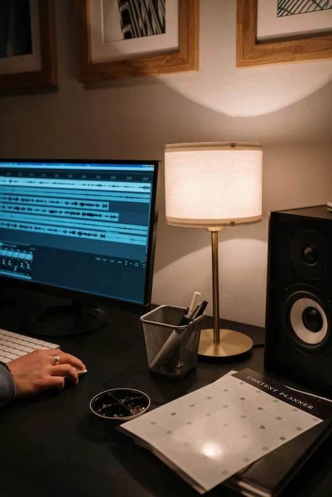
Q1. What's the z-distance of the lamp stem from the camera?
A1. 1.34m

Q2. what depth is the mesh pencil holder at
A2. 1.21m

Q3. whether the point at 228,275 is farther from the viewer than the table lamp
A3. yes

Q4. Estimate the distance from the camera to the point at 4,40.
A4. 1.80m

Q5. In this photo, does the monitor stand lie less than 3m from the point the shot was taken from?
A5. yes

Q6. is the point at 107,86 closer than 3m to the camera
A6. yes

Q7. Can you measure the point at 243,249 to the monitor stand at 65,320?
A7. 0.40m

